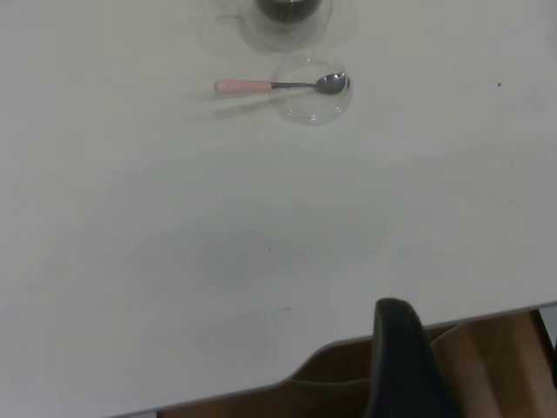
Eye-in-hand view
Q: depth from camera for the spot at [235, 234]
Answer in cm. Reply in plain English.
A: From the viewpoint of this photo, the spot at [235, 234] is 50.2 centimeters away.
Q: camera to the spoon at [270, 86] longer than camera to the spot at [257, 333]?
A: yes
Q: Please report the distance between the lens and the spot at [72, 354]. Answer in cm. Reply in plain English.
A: Seen from the camera, the spot at [72, 354] lies at a depth of 45.4 centimeters.
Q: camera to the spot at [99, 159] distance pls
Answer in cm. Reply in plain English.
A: The spot at [99, 159] sits 53.5 centimeters from the camera.
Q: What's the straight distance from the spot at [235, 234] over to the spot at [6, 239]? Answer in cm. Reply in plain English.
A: Taking depth into account, the spot at [235, 234] and the spot at [6, 239] are 21.0 centimeters apart.
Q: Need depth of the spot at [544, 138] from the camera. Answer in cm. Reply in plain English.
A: Relative to the camera, the spot at [544, 138] sits at a depth of 54.8 centimeters.
